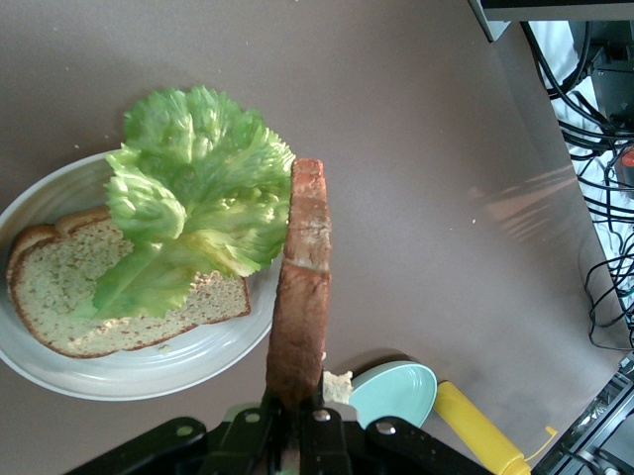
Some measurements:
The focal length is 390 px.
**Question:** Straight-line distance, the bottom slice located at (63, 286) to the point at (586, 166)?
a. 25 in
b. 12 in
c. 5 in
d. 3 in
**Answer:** a. 25 in

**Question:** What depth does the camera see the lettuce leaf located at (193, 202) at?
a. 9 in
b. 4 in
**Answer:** a. 9 in

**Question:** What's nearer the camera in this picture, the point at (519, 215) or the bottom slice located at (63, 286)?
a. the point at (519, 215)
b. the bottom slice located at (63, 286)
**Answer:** b. the bottom slice located at (63, 286)

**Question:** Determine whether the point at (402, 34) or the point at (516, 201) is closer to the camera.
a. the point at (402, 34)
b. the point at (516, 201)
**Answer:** a. the point at (402, 34)

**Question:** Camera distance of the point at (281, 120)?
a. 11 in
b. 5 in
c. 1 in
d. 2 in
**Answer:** a. 11 in

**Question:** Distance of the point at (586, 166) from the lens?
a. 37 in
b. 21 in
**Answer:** b. 21 in

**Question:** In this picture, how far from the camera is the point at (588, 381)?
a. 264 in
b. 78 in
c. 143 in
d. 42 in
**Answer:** d. 42 in

